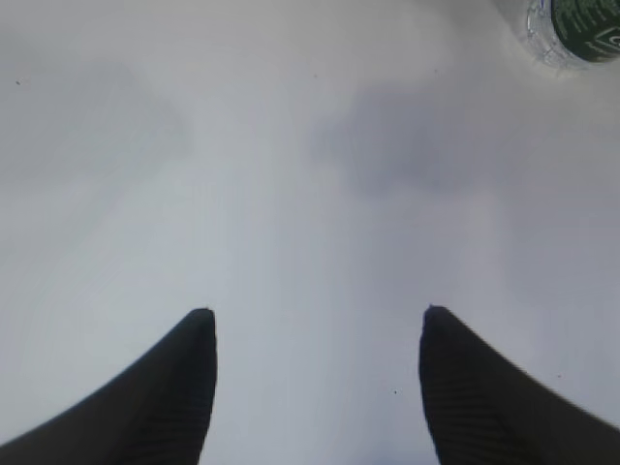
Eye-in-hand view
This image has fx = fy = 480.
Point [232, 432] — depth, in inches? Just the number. 10.7
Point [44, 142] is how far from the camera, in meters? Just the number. 0.252
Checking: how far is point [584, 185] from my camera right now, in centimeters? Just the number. 28.5
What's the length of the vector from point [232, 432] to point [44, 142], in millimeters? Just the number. 188
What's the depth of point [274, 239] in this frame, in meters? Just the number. 0.268
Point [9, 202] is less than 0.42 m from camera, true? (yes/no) yes
